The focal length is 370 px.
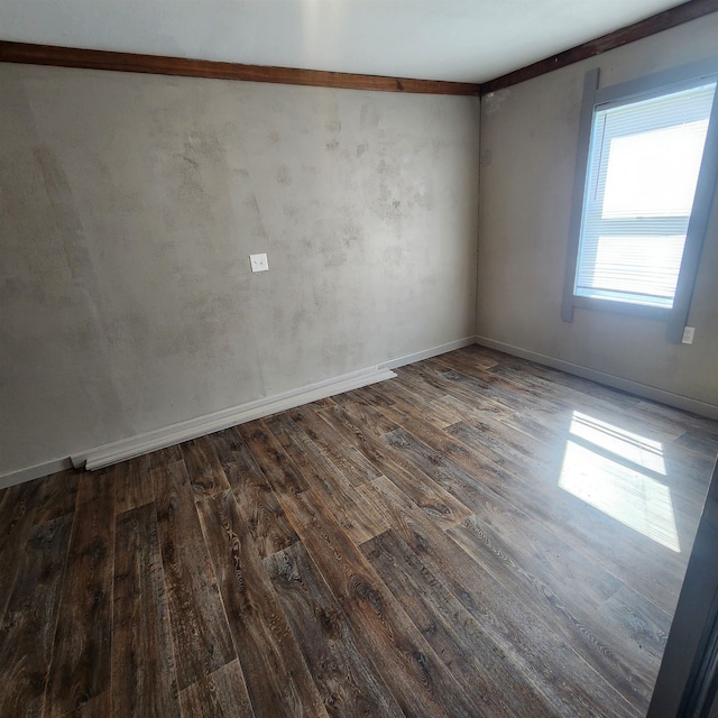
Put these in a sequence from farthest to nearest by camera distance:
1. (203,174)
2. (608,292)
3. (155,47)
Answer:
(608,292) > (203,174) > (155,47)

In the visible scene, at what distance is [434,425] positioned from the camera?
2.69 metres

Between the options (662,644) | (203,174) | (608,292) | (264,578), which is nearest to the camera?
(662,644)

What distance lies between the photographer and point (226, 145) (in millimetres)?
2506

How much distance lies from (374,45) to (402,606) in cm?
307

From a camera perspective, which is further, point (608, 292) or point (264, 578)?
point (608, 292)

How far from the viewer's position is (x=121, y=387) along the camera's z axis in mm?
2543

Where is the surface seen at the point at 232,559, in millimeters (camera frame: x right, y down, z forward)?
(-587, 931, 1721)

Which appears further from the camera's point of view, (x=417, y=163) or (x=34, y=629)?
(x=417, y=163)

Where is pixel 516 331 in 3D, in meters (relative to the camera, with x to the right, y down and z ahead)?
(1.59, -0.28, 3.72)

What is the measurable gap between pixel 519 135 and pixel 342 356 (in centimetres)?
247

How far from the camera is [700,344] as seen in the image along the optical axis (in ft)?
8.15

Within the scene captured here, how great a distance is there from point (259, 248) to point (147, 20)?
1.30 metres

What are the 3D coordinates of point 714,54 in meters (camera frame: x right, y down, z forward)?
(2.01, -1.72, 2.09)

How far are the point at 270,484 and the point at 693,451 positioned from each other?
2536 mm

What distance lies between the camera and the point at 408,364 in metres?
3.80

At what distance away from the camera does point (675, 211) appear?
95.2 inches

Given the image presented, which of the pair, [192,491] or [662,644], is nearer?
[662,644]

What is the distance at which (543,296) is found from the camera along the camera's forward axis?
133 inches

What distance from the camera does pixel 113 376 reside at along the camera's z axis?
2502 mm

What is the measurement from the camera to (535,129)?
308 centimetres

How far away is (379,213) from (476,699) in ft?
10.3

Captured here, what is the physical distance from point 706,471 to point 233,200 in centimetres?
333
